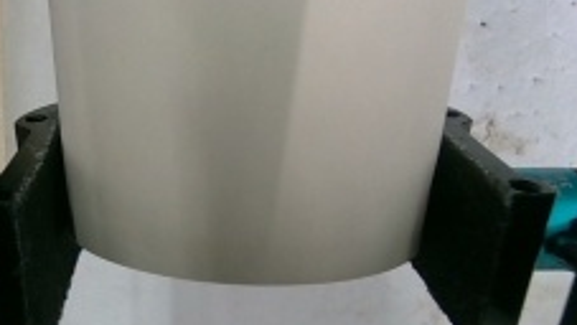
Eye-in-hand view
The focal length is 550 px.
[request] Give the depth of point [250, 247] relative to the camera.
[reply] Approximately 66 mm.
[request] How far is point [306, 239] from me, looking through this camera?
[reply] Approximately 68 mm.
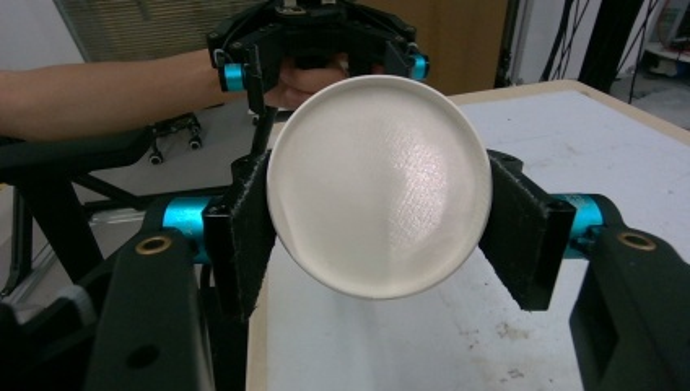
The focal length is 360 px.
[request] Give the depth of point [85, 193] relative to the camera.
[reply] Approximately 1592 mm.
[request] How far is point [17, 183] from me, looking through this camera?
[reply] Approximately 421 mm.
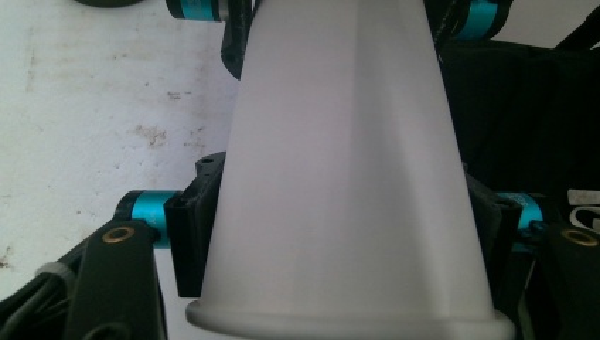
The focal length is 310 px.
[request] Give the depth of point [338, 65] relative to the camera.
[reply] Approximately 79 mm.
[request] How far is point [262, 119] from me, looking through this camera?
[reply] Approximately 78 mm.
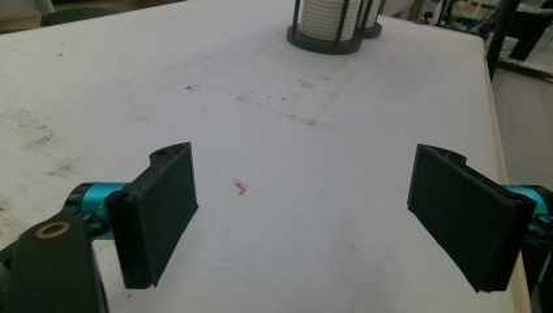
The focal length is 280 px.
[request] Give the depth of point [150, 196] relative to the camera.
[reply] Approximately 72 mm.
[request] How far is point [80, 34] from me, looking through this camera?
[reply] Approximately 345 mm.
